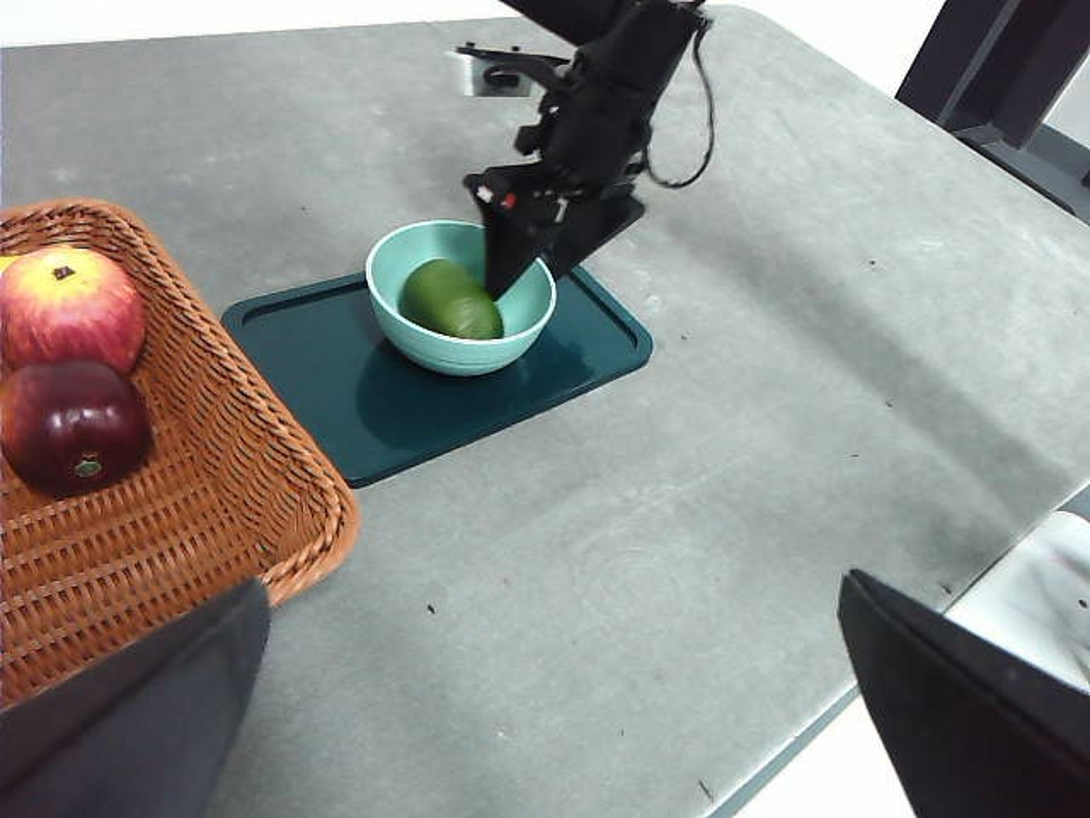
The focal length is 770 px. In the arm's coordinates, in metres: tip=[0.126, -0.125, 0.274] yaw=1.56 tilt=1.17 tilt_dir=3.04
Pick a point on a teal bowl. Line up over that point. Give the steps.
Teal bowl: pixel (520, 333)
Spot straight below the gripper: below the picture
Error right in the picture ≈ 0.016 m
Error up in the picture ≈ 0.308 m
Picture right, in the arm's axes = (cos(yaw), sin(yaw)) = (cos(1.56), sin(1.56)) = (0.011, 1.000)
Picture up, in the arm's axes = (-sin(yaw), cos(yaw)) = (-1.000, 0.011)
Move = error right × picture right + error up × picture up = 0.016 × (0.011, 1.000) + 0.308 × (-1.000, 0.011) = (-0.308, 0.019) m
New position = tip + move = (0.126, -0.125) + (-0.308, 0.019) = (-0.182, -0.106) m
Distance to move = √((-0.308)² + 0.019²) = 0.309 m
Lined up already (within 0.02 m)? 0.309 ≥ 0.02, so no
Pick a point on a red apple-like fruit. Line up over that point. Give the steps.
Red apple-like fruit: pixel (68, 307)
Spot straight below the gripper: below the picture
Error right in the picture ≈ -0.213 m
Error up in the picture ≈ 0.244 m
Picture right, in the arm's axes = (cos(yaw), sin(yaw)) = (cos(1.56), sin(1.56)) = (0.011, 1.000)
Picture up, in the arm's axes = (-sin(yaw), cos(yaw)) = (-1.000, 0.011)
Move = error right × picture right + error up × picture up = -0.213 × (0.011, 1.000) + 0.244 × (-1.000, 0.011) = (-0.246, -0.210) m
New position = tip + move = (0.126, -0.125) + (-0.246, -0.210) = (-0.120, -0.335) m
Distance to move = √((-0.246)² + (-0.210)²) = 0.323 m
Lined up already (within 0.02 m)? 0.323 ≥ 0.02, so no
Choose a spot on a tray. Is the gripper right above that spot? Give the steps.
Tray: pixel (343, 384)
Spot straight below the gripper: below the picture
Error right in the picture ≈ -0.088 m
Error up in the picture ≈ 0.291 m
Picture right, in the arm's axes = (cos(yaw), sin(yaw)) = (cos(1.56), sin(1.56)) = (0.011, 1.000)
Picture up, in the arm's axes = (-sin(yaw), cos(yaw)) = (-1.000, 0.011)
Move = error right × picture right + error up × picture up = -0.088 × (0.011, 1.000) + 0.291 × (-1.000, 0.011) = (-0.292, -0.085) m
New position = tip + move = (0.126, -0.125) + (-0.292, -0.085) = (-0.166, -0.210) m
Distance to move = √((-0.292)² + (-0.085)²) = 0.304 m
Lined up (within 0.02 m)? 0.304 ≥ 0.02, so no
